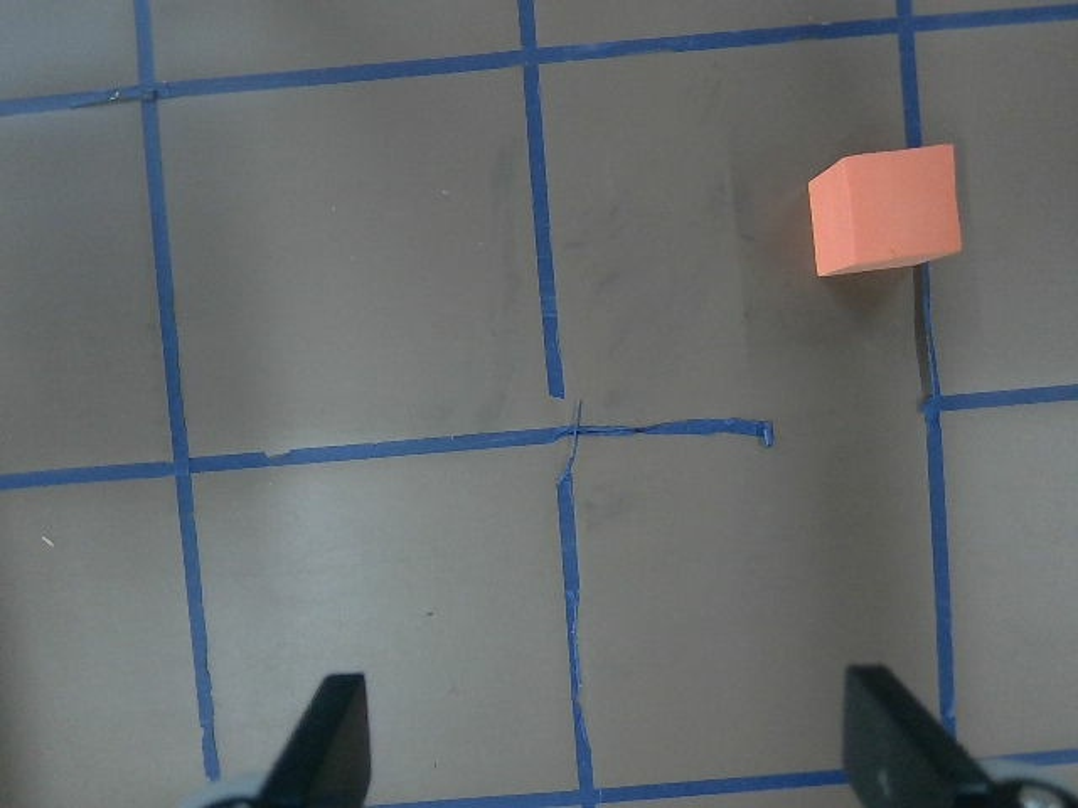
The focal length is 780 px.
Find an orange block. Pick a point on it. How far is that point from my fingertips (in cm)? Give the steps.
Where the fingertips would meet: pixel (600, 688), depth ≈ 16.0 cm
Orange block: pixel (885, 209), depth ≈ 43.3 cm
Forward = object depth - fingertip depth = 43.3 - 16.0 = 27.3 cm
Right of the fingertips ≈ 17.8 cm
Down from the fingertips ≈ -16.7 cm
Total distance = √(forward² + right² + down²) = √(27.3² + 17.8² + (-16.7)²) = 36.6 cm
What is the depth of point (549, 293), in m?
0.497
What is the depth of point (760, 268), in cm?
49.5
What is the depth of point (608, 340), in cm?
49.8
